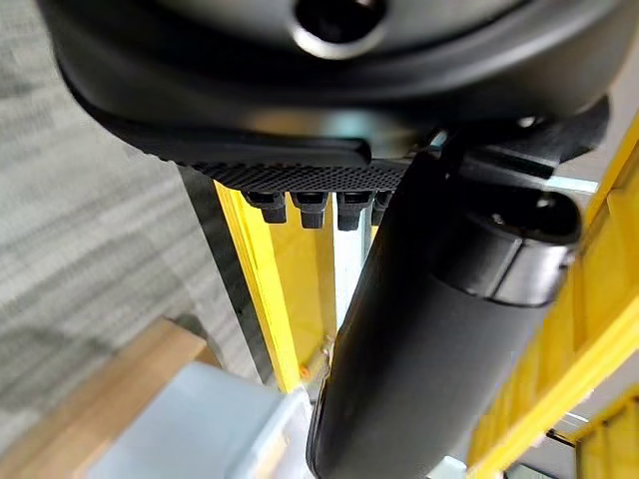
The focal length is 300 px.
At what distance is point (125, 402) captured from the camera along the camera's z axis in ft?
2.127

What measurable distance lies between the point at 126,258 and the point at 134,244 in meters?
0.039

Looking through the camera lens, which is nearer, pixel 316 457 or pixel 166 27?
pixel 166 27

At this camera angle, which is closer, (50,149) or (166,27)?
(166,27)

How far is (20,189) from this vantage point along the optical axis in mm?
538

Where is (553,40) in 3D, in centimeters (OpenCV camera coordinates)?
(2.9, -2.8, 4.0)

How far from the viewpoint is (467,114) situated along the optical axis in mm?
50

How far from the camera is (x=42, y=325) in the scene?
0.631 m

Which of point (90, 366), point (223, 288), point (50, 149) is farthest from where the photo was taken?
point (223, 288)

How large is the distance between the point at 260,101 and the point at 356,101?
0.016 m

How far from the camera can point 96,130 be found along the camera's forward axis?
61.2 centimetres

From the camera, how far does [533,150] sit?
0.052 m

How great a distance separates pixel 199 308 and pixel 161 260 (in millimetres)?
244

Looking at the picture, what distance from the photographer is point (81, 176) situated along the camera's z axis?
2.019 ft

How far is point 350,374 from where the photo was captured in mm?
69

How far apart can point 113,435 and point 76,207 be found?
0.473m

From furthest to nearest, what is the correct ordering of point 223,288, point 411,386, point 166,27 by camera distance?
point 223,288
point 411,386
point 166,27

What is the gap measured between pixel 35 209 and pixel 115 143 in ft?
0.653

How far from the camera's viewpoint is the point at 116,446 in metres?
0.595

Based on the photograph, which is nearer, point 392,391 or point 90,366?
point 392,391

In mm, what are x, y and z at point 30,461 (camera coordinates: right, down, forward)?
(-603, 416, 573)

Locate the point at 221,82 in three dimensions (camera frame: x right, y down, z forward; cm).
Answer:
(-1.8, -2.7, 4.8)

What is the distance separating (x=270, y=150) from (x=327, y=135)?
12mm
